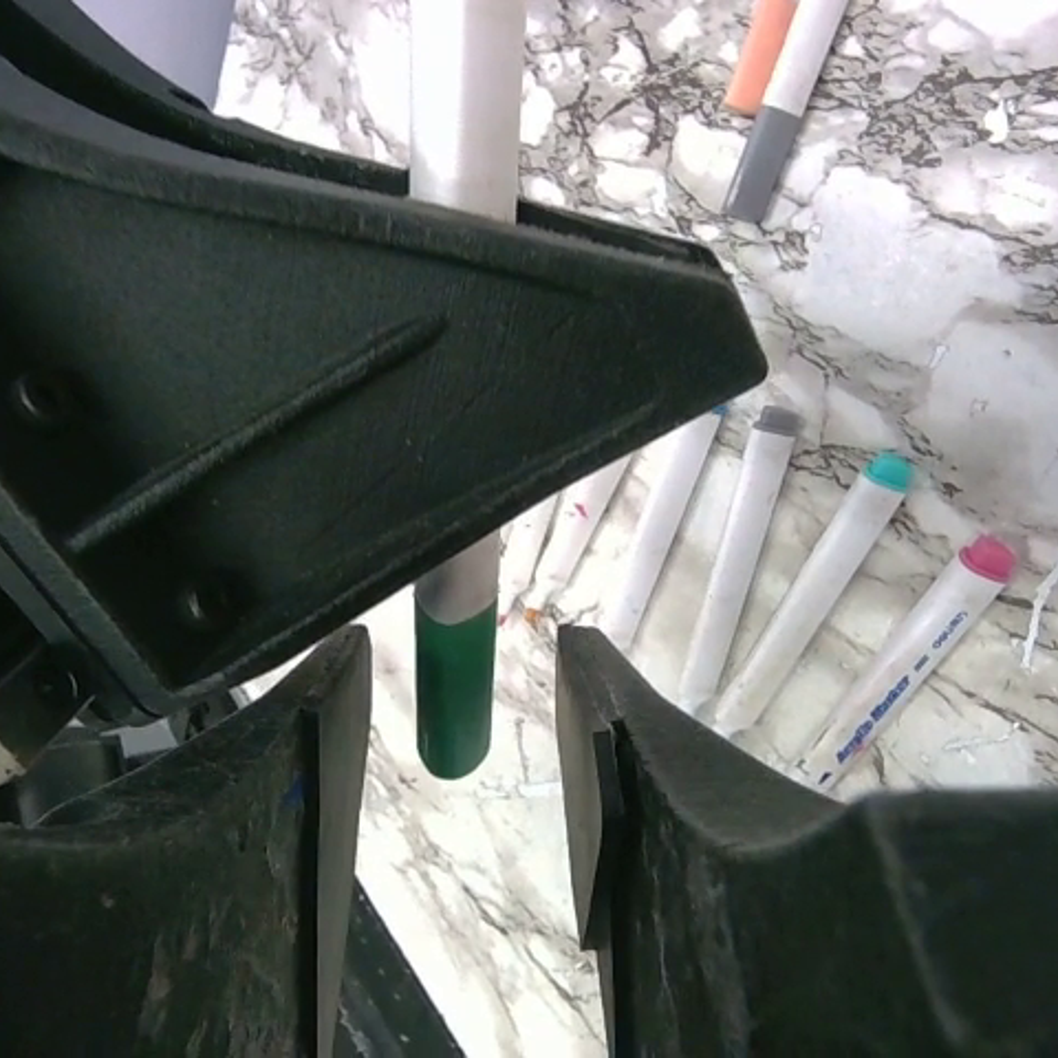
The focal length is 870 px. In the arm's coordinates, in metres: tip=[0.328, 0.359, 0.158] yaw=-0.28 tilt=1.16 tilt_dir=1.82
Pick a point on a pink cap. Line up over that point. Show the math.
Pink cap: pixel (988, 556)
Spot straight below the gripper: (464, 639)
Error right in the image ≈ 0.040 m
Error up in the image ≈ 0.014 m
Image right, in the arm's axes = (cos(yaw), sin(yaw)) = (cos(-0.28), sin(-0.28)) = (0.961, -0.276)
Image up, in the arm's axes = (-sin(yaw), cos(yaw)) = (0.276, 0.961)
Move = error right · image right + error up · image up = 0.040 · (0.961, -0.276) + 0.014 · (0.276, 0.961) = (0.042, 0.002) m
Target = tip + move = (0.328, 0.359) + (0.042, 0.002) = (0.370, 0.361) m
Distance to move = √(0.042² + 0.002²) = 0.042 m
Lined up before moving (within 0.02 m)? 0.042 ≥ 0.02, so no
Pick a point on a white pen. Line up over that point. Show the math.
White pen: pixel (776, 428)
Spot straight below the gripper: (464, 639)
Error right in the image ≈ -0.016 m (measured parallel to the ground, though from here the point appears right of the landing spot)
Error up in the image ≈ 0.051 m
Image right, in the arm's axes = (cos(yaw), sin(yaw)) = (cos(-0.28), sin(-0.28)) = (0.961, -0.276)
Image up, in the arm's axes = (-sin(yaw), cos(yaw)) = (0.276, 0.961)
Move = error right · image right + error up · image up = -0.016 · (0.961, -0.276) + 0.051 · (0.276, 0.961) = (-0.001, 0.053) m
Target = tip + move = (0.328, 0.359) + (-0.001, 0.053) = (0.327, 0.412) m
Distance to move = √((-0.001)² + 0.053²) = 0.053 m
Lined up before moving (within 0.02 m)? 0.053 ≥ 0.02, so no
